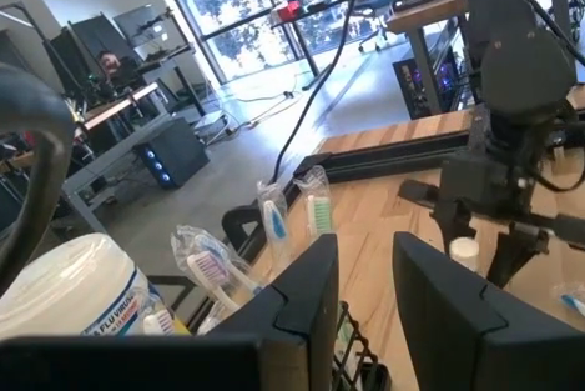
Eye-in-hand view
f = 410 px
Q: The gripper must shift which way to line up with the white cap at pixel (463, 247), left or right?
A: Right for the white cap at pixel (463, 247).
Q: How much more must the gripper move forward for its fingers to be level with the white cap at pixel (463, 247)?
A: Around 8.5 inches to go.
